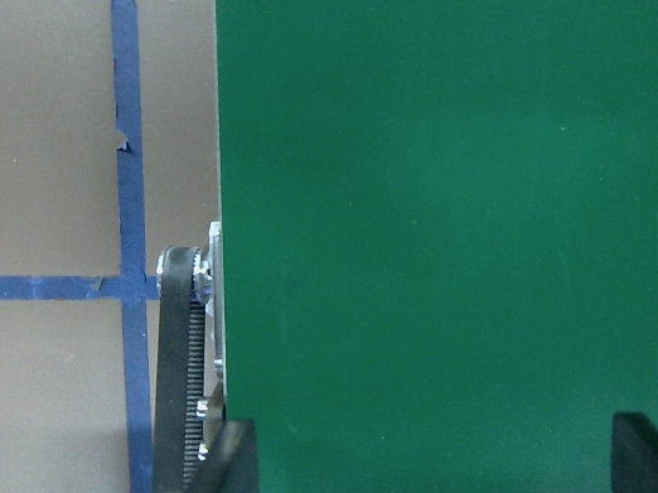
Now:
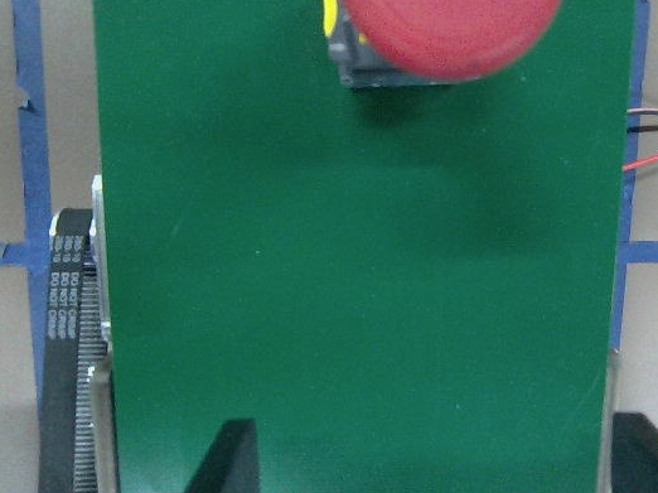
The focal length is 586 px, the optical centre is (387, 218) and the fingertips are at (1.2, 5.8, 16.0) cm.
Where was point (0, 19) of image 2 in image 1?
[102, 66]
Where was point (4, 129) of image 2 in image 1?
[103, 169]
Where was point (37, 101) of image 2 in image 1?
[134, 143]
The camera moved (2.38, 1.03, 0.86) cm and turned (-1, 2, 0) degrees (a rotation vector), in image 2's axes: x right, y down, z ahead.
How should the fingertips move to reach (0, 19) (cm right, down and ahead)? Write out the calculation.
Same point in image 1: (102, 66)
Lens distortion: small
With the camera's turn undone = (102, 66) rotated by (1, -2, 0) degrees = (75, 52)
Parallax in x = 75 - 0 = 75 px
Pixels from centre = 75 - 387 = -312 px
Depth = (focal length * move right - pixels from centre * move ahead) / parallax = (586 * 2.38 - (-312) * 0.86) / 75 = (1394.68 - (-268.32)) / 75 = 1663 / 75 = 22.2 cm
Right of the camera = (x - centre x) * depth / focal length = (0 - 387) * 22.2 / 586 = -14.7 cm
Down from the camera = (y - centre y) * depth / focal length = (19 - 218) * 22.2 / 586 = -7.5 cm
From the fingertips = (right, down, depth) - fingertips = (-14.7, -7.5, 22.2) - (1.2, 5.8, 16.0) = (-15.9, -13.3, 6.2) cm
Is that point where the fingertips would close? no
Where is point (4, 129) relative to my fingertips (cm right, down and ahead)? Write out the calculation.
Same point in image 1: (103, 169)
Lens distortion: small
With the camera's turn undone = (103, 169) rotated by (1, -2, 0) degrees = (77, 158)
Parallax in x = 77 - 4 = 73 px
Pixels from centre = 77 - 387 = -310 px
Depth = (focal length * move right - pixels from centre * move ahead) / parallax = (586 * 2.38 - (-310) * 0.86) / 73 = (1394.68 - (-266.6)) / 73 = 1661.28 / 73 = 22.8 cm
Right of the camera = (x - centre x) * depth / focal length = (4 - 387) * 22.8 / 586 = -14.9 cm
Down from the camera = (y - centre y) * depth / focal length = (129 - 218) * 22.8 / 586 = -3.5 cm
From the fingertips = (right, down, depth) - fingertips = (-14.9, -3.5, 22.8) - (1.2, 5.8, 16.0) = (-16.1, -9.3, 6.8) cm
Is that point where the fingertips would close? no
